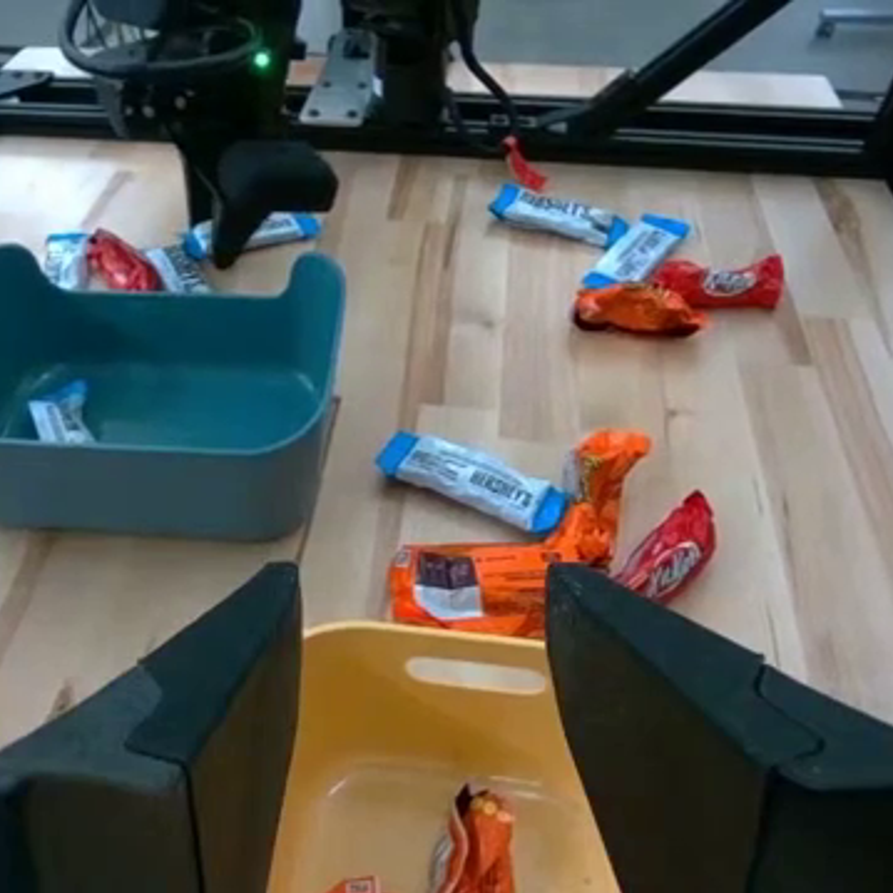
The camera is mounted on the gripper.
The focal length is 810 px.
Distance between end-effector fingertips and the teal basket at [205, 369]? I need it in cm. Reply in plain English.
The teal basket at [205, 369] sits 36.5cm from the gripper's fingertips.

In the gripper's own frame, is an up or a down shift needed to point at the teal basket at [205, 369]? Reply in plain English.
In the gripper's frame, pointing straight at the teal basket at [205, 369] requires the gripper to move down.

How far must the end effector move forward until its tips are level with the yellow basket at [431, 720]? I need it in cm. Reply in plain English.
The along-axis distance from the fingertips to the yellow basket at [431, 720] works out to 14.2cm.

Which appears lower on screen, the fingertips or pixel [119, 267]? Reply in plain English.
The fingertips are lower in the photo.

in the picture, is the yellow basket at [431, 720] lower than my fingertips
Yes.

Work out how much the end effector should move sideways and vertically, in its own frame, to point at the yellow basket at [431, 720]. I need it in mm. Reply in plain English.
The alignment correction needed for the yellow basket at [431, 720] in the gripper's frame is 18mm right and 132mm down.

